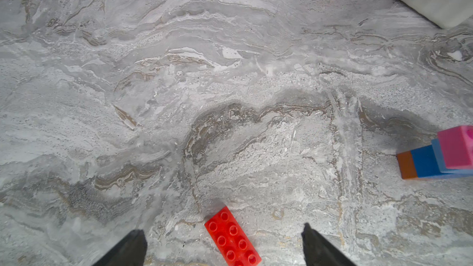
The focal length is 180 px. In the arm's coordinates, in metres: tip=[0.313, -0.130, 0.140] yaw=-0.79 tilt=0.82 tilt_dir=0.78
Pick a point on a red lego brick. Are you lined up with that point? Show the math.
Red lego brick: at (237, 250)
Going straight down, the gripper lands at: (224, 224)
Gap right in the picture: about 0.014 m
Gap up in the picture: about -0.024 m
Picture right, in the arm's axes = (cos(yaw), sin(yaw)) = (cos(-0.79), sin(-0.79)) = (0.704, -0.710)
Picture up, in the arm's axes = (-sin(yaw), cos(yaw)) = (0.710, 0.704)
Move = gap right * picture right + gap up * picture up = 0.014 * (0.704, -0.710) + (-0.024) * (0.710, 0.704) = (-0.007, -0.027) m
Goal = tip + move = (0.313, -0.130) + (-0.007, -0.027) = (0.306, -0.157) m
Distance to move = sqrt((-0.007)^2 + (-0.027)^2) = 0.028 m
Lined up (within 0.02 m)? 0.028 >= 0.02, so no
